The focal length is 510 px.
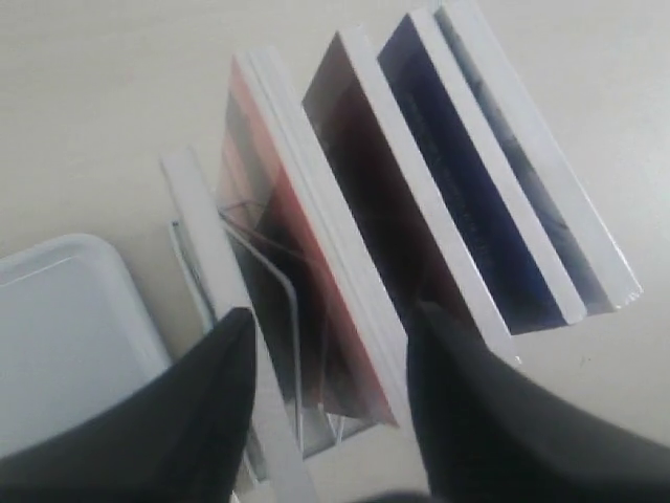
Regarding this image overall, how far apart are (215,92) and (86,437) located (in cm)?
38.7

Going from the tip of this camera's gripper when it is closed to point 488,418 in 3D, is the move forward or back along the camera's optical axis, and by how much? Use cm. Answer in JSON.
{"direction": "back", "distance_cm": 4.6}

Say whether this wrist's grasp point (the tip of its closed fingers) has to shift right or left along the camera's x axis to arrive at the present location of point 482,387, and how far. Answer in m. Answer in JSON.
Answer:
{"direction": "right", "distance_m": 0.022}

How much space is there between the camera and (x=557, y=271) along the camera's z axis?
19.6 cm

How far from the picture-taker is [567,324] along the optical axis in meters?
0.192

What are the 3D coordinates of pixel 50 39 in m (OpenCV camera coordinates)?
(-0.218, -0.145, 0.402)

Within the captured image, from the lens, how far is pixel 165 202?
0.384 meters

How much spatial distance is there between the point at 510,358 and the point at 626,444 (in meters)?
0.124

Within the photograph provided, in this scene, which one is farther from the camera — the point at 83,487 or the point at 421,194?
the point at 421,194

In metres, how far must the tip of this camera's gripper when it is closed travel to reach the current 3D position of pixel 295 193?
0.078

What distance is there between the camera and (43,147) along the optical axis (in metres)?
0.376

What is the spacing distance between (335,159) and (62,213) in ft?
0.752

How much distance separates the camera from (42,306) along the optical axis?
340 mm

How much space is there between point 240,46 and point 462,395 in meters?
0.408

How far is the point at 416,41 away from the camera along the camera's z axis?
0.723 feet

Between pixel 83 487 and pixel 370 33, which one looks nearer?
pixel 83 487

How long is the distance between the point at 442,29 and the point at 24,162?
306 mm

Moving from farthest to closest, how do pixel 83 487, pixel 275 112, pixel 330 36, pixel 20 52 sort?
pixel 330 36 → pixel 20 52 → pixel 275 112 → pixel 83 487

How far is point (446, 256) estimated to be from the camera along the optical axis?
189 mm

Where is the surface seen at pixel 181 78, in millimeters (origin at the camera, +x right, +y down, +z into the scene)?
(-122, -120, 417)

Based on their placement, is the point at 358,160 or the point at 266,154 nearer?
the point at 266,154

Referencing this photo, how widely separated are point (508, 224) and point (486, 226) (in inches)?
0.50

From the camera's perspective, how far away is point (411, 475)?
367 mm

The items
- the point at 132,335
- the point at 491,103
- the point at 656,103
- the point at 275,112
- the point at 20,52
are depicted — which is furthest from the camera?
the point at 656,103

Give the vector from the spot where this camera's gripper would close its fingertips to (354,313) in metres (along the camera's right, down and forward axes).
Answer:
(0.006, -0.003, 0.055)

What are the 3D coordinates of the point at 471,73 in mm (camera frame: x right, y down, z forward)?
(59, -65, 219)

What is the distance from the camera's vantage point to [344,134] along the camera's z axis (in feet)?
0.740
